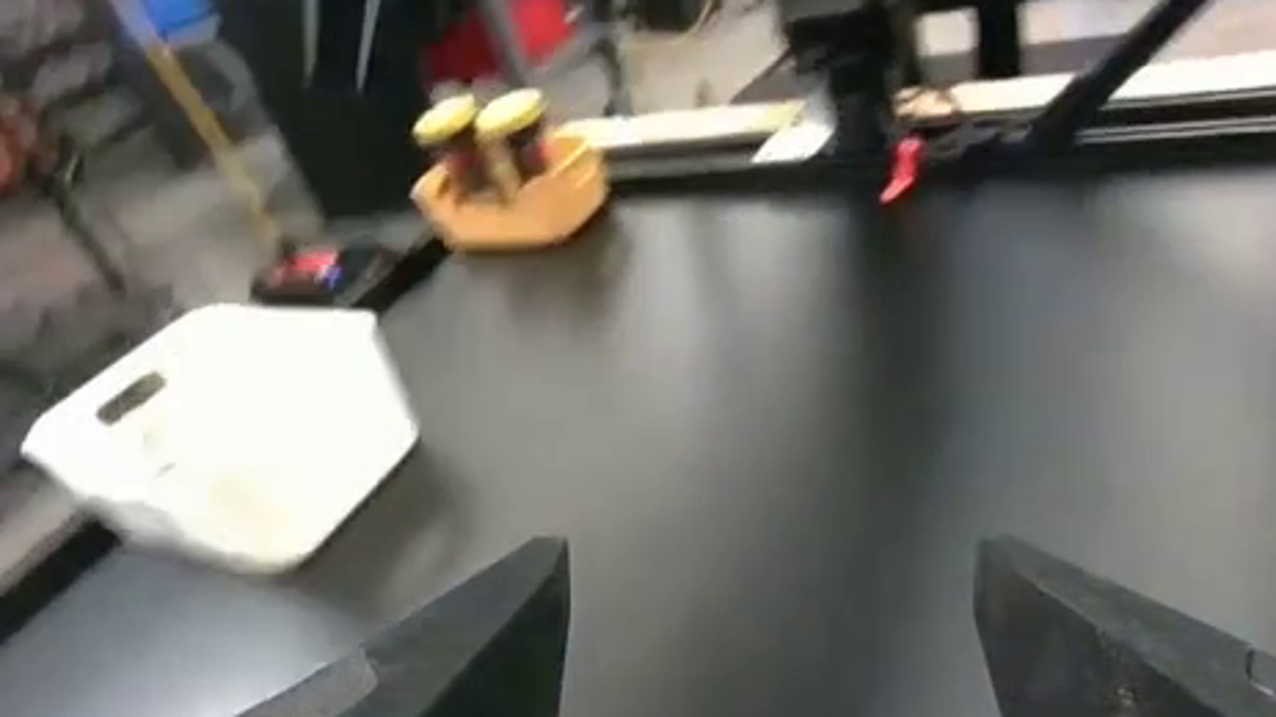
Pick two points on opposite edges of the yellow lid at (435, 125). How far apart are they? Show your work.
Real size ~ 5.9 cm
Opposite edges: (414, 138), (476, 102)
Apparent size = sqrt((476 - 414)**2 + (138 - 102)**2) = 72 px
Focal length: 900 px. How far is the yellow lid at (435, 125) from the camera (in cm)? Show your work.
Depth = focal length * real size / apparent size = 900 * 5.9 / 72 = 73.8 cm
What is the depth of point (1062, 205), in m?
0.57
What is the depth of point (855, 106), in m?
0.65
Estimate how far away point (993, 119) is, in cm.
65.2
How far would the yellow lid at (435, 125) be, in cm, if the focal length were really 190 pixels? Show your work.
Depth = focal length * real size / apparent size = 190 * 5.9 / 72 = 15.6 cm
